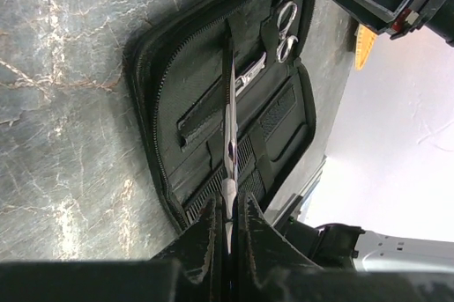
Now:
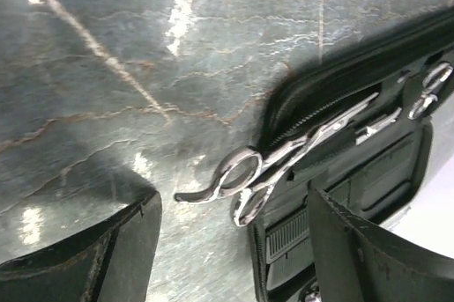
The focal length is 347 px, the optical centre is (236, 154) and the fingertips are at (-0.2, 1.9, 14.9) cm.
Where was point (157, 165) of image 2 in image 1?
[52, 144]
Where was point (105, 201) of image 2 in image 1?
[8, 193]
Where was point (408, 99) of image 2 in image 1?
[269, 42]
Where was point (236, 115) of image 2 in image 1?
[117, 80]
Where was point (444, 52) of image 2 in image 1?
out of view
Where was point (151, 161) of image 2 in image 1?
[44, 141]
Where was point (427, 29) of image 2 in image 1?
out of view
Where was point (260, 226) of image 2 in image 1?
[175, 201]
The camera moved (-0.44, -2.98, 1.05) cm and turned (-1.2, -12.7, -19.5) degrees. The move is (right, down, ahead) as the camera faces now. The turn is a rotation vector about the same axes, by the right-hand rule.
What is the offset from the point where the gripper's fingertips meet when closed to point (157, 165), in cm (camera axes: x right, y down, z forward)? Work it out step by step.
Same point in image 1: (52, 144)
Lens distortion: small
With the camera's turn undone = (52, 144) rotated by (1.2, 12.7, 19.5) degrees = (153, 94)
Parallax in y = 94 - 165 = -71 px
Pixels from centre = 94 - 154 = -60 px
Depth = (focal length * move down - pixels from centre * move ahead) / parallax = (347 * (-2.98) - (-60) * 1.05) / (-71) = (-1034.06 - (-63)) / (-71) = -971.06 / (-71) = 13.7 cm
Right of the camera = (x - centre x) * depth / focal length = (157 - 236) * 13.7 / 347 = -3.1 cm
Down from the camera = (y - centre y) * depth / focal length = (165 - 154) * 13.7 / 347 = 0.4 cm
From the fingertips = (right, down, depth) - fingertips = (-3.1, 0.4, 13.7) - (-0.2, 1.9, 14.9) = (-2.9, -1.5, -1.2) cm
Would closing now pinch that exact spot? no
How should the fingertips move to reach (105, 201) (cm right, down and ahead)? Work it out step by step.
Same point in image 1: (8, 193)
Lens distortion: small
With the camera's turn undone = (8, 193) rotated by (1.2, 12.7, 19.5) degrees = (106, 124)
Parallax in y = 124 - 201 = -77 px
Pixels from centre = 124 - 154 = -30 px
Depth = (focal length * move down - pixels from centre * move ahead) / parallax = (347 * (-2.98) - (-30) * 1.05) / (-77) = (-1034.06 - (-31.5)) / (-77) = -1002.56 / (-77) = 13.0 cm
Right of the camera = (x - centre x) * depth / focal length = (105 - 236) * 13.0 / 347 = -4.9 cm
Down from the camera = (y - centre y) * depth / focal length = (201 - 154) * 13.0 / 347 = 1.8 cm
From the fingertips = (right, down, depth) - fingertips = (-4.9, 1.8, 13.0) - (-0.2, 1.9, 14.9) = (-4.7, -0.1, -1.9) cm
Would closing now pinch that exact spot? maybe
